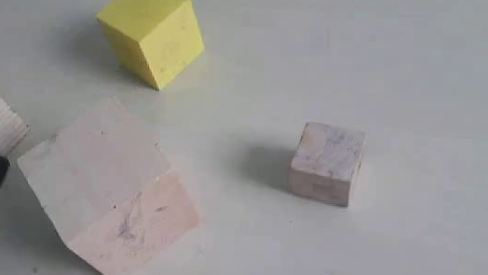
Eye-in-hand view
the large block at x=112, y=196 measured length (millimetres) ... 107
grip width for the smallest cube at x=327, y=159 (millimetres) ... 40
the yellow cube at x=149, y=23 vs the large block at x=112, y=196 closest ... large block
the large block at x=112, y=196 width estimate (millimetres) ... 76
